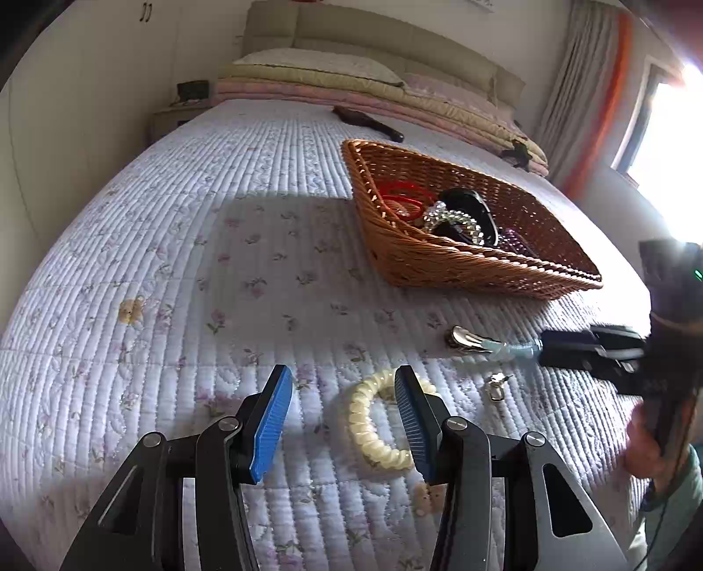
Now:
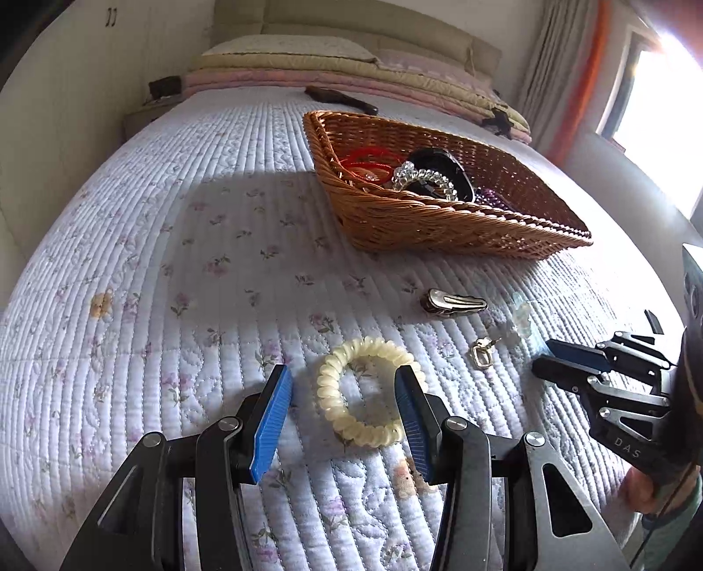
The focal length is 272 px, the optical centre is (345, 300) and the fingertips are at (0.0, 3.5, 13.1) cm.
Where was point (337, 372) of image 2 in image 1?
[368, 399]
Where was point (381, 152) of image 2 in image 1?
[411, 185]
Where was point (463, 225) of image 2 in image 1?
[488, 270]
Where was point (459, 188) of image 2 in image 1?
[484, 230]
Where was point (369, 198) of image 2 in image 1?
[410, 241]
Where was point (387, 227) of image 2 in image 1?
[420, 267]
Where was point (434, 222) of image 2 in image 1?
[464, 266]
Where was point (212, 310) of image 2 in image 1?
[249, 330]
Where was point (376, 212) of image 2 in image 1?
[415, 255]
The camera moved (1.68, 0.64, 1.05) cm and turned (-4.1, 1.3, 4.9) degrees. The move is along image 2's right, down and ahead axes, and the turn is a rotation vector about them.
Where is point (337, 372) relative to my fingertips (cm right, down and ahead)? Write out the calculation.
Same point in image 1: (368, 399)
Lens distortion: small
With the camera's turn undone = (368, 399) rotated by (4.1, -1.3, -4.9) degrees = (369, 375)
Shift in x = 369 - 337 = 32 px
Pixels from centre = 369 - 345 = 24 px
Depth = (focal length · move right - pixels from centre · move ahead) / shift = (272 · 1.68 - 24 · 1.05) / 32 = (456.96 - 25.2) / 32 = 431.76 / 32 = 13.5 cm
Right of the camera = (x - centre x) · depth / focal length = (337 - 345) · 13.5 / 272 = -0.4 cm
Down from the camera = (y - centre y) · depth / focal length = (372 - 300) · 13.5 / 272 = 3.6 cm
From the fingertips = (right, down, depth) - fingertips = (-0.4, 3.6, 13.5) - (0.0, 3.5, 13.1) = (-0.4, 0.1, 0.4) cm
Would closing now pinch that exact spot? yes
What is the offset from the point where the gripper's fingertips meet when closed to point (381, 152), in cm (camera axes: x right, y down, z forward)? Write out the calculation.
Same point in image 1: (411, 185)
Lens distortion: too large to triangulate
Depth by eye ≈ 26.4 cm
Right of the camera ≈ 3.9 cm
Down from the camera ≈ -16.2 cm
From the fingertips = (right, down, depth) - fingertips = (3.9, -16.2, 26.4) - (0.0, 3.5, 13.1) = (3.9, -19.7, 13.3) cm
Would closing now pinch that exact spot? no
